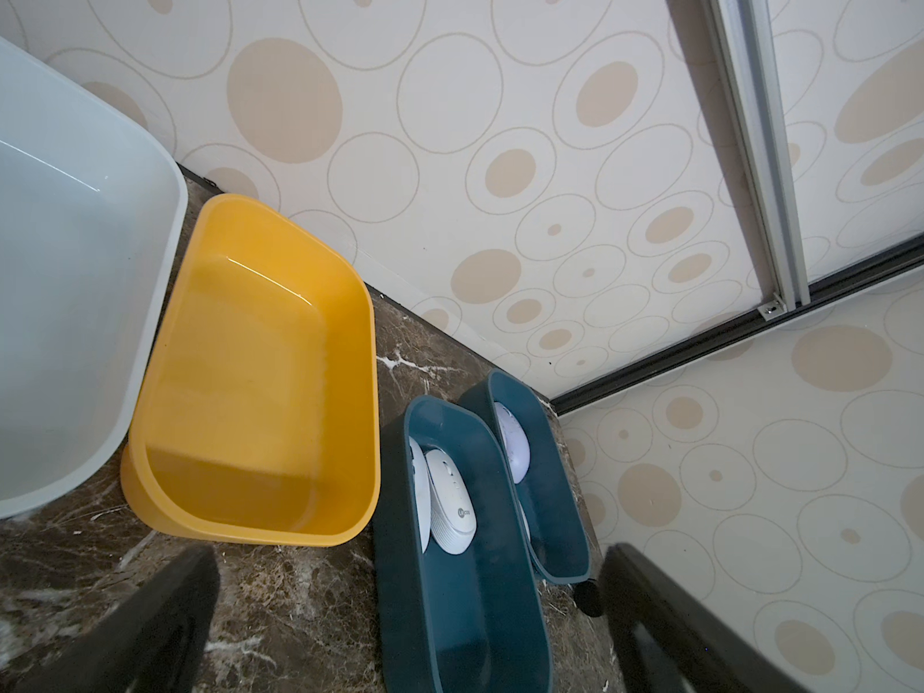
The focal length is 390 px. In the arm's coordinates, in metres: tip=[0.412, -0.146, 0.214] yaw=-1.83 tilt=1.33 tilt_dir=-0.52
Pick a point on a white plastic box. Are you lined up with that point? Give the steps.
White plastic box: at (23, 198)
Going straight down, the gripper lands at: (119, 650)
Error right in the picture ≈ -0.159 m
Error up in the picture ≈ 0.212 m
Picture right, in the arm's axes = (cos(yaw), sin(yaw)) = (cos(-1.83), sin(-1.83)) = (-0.256, -0.967)
Picture up, in the arm's axes = (-sin(yaw), cos(yaw)) = (0.967, -0.256)
Move = error right · picture right + error up · picture up = -0.159 · (-0.256, -0.967) + 0.212 · (0.967, -0.256) = (0.246, 0.099) m
Goal = tip + move = (0.412, -0.146) + (0.246, 0.099) = (0.658, -0.047) m
Length of the move = √(0.246² + 0.099²) = 0.265 m
Lined up (within 0.02 m)? 0.265 ≥ 0.02, so no
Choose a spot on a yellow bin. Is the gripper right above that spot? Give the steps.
Yellow bin: at (250, 458)
Going straight down, the gripper lands at: (119, 650)
Error right in the picture ≈ 0.036 m
Error up in the picture ≈ 0.111 m
Picture right, in the arm's axes = (cos(yaw), sin(yaw)) = (cos(-1.83), sin(-1.83)) = (-0.256, -0.967)
Picture up, in the arm's axes = (-sin(yaw), cos(yaw)) = (0.967, -0.256)
Move = error right · picture right + error up · picture up = 0.036 · (-0.256, -0.967) + 0.111 · (0.967, -0.256) = (0.098, -0.063) m
Goal = tip + move = (0.412, -0.146) + (0.098, -0.063) = (0.510, -0.209) m
Length of the move = √(0.098² + (-0.063)²) = 0.117 m
Lined up (within 0.02 m)? 0.117 ≥ 0.02, so no
